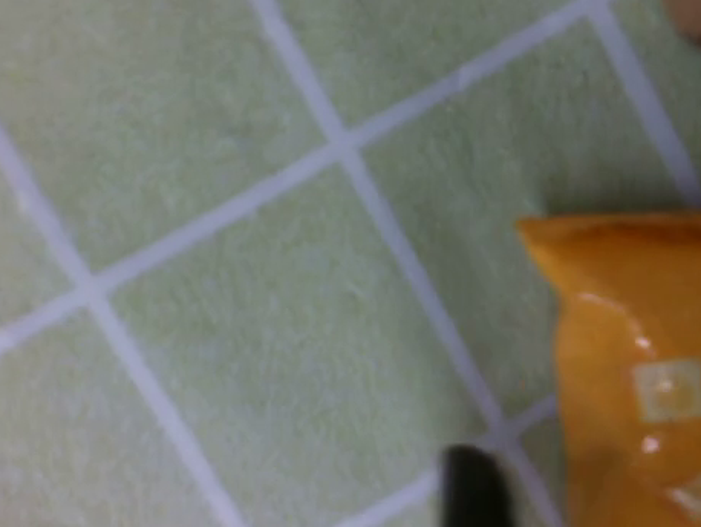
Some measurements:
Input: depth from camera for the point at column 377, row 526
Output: 14.9 centimetres
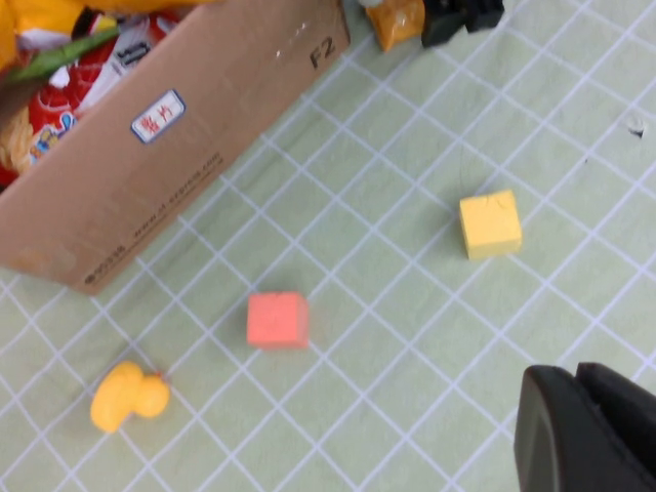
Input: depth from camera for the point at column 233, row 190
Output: 51.8 centimetres
